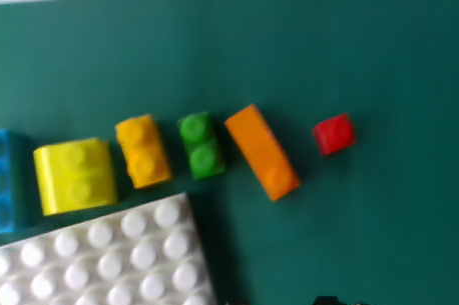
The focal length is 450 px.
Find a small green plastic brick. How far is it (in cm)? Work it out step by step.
Position in the image: (196, 133)
Endpoints: (192, 114), (210, 175)
Size in the image = sqrt((210 - 192)**2 + (175 - 114)**2) = 64 px
Physical size ~ 6.3 cm
Distance from the camera = focal length * physical size / size in the image = 450 * 6.3 / 64 = 44.3 cm
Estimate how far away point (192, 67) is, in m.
0.478
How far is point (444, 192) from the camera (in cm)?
50.3
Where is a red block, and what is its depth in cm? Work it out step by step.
Position in the image: (333, 133)
Endpoints: (317, 141), (352, 127)
Size in the image = sqrt((352 - 317)**2 + (141 - 127)**2) = 38 px
Physical size ~ 4.0 cm
Distance from the camera = focal length * physical size / size in the image = 450 * 4.0 / 38 = 47.4 cm
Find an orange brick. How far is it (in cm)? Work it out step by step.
Position in the image: (248, 128)
Endpoints: (238, 112), (287, 192)
Size in the image = sqrt((287 - 238)**2 + (192 - 112)**2) = 94 px
Physical size ~ 9.8 cm
Distance from the camera = focal length * physical size / size in the image = 450 * 9.8 / 94 = 46.9 cm
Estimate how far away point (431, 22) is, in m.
0.497
